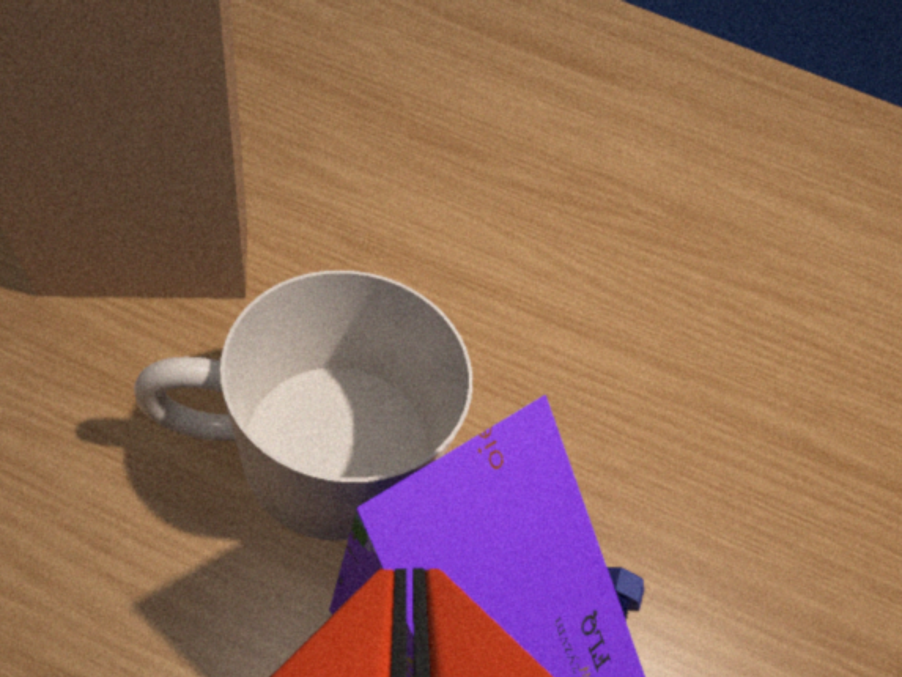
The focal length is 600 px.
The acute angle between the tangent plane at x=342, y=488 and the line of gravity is 1°.
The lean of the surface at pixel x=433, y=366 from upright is 3°.
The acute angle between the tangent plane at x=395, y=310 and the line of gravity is 2°.
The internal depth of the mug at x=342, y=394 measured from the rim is 5.8 centimeters.
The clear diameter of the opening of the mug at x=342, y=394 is 7.8 centimeters.
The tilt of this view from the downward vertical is 39°.
